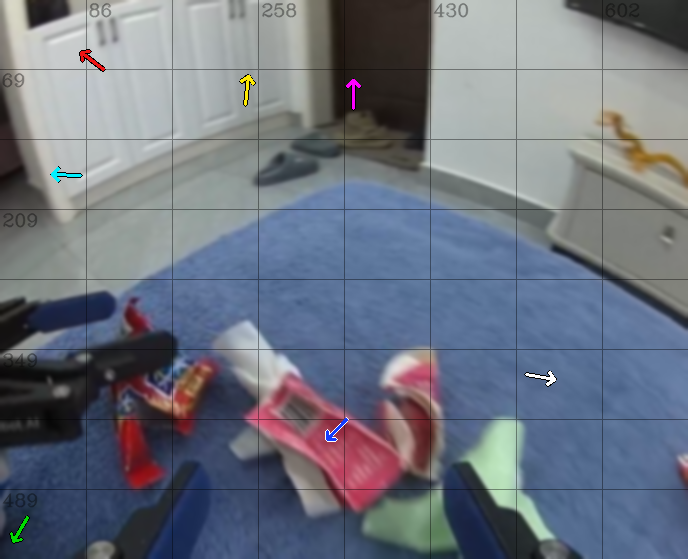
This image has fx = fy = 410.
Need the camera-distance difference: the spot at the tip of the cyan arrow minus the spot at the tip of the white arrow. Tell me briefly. Roughly 121 centimeters.
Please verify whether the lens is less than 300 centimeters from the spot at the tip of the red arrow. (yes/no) Yes.
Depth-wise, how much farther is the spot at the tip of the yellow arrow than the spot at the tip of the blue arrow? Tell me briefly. About 192 centimeters further away.
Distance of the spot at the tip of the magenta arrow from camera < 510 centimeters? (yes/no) Yes.
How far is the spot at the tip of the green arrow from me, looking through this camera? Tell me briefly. I'd say 14 centimeters.
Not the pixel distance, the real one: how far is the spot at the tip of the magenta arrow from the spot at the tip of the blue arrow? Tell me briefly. Straight line: 250 centimeters.
